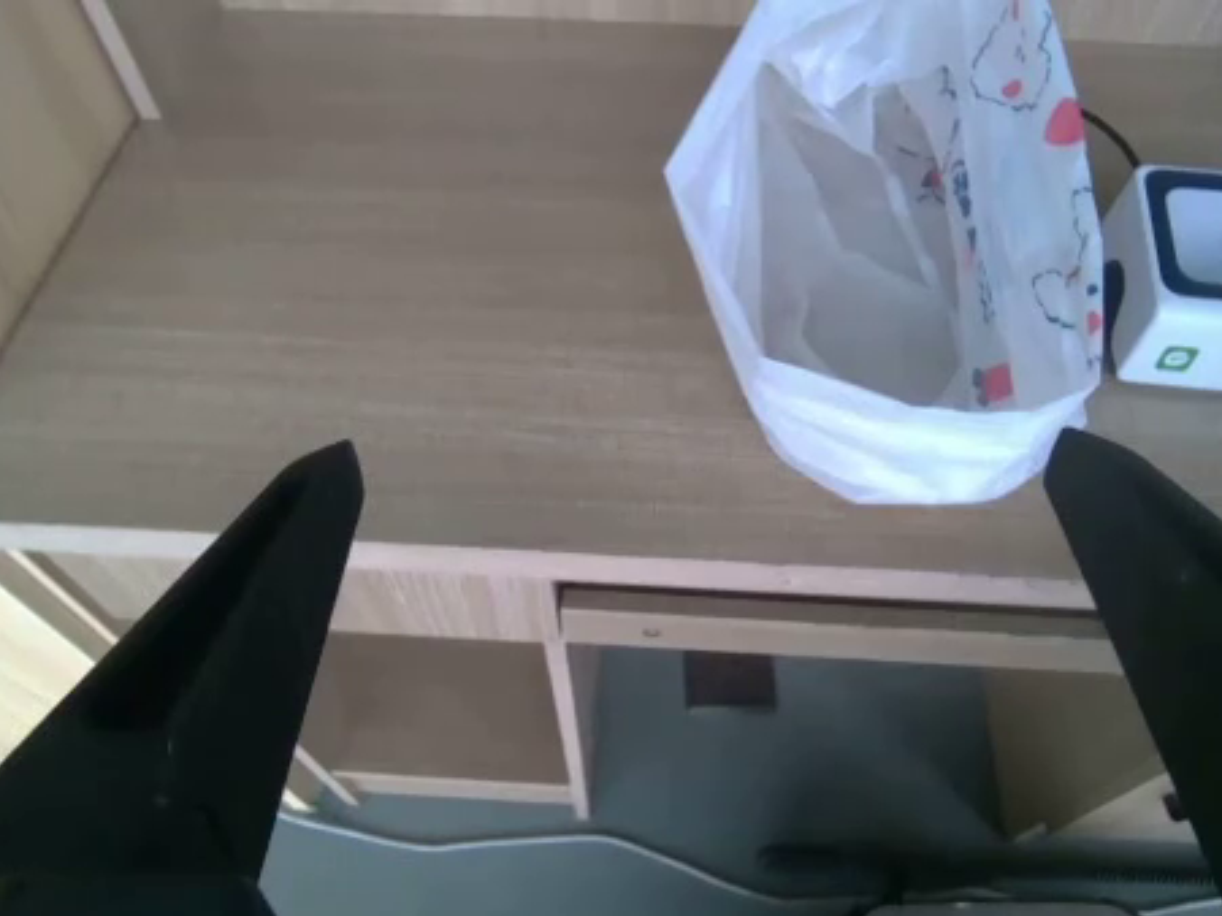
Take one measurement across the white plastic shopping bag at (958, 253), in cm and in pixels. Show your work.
Physical size ≈ 18.3 cm
Opposite edges: (692, 253), (1104, 253)
Size in pixels = 1104 - 692 = 412 px
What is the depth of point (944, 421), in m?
0.379
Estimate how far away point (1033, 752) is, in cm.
96.5
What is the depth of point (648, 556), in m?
0.426
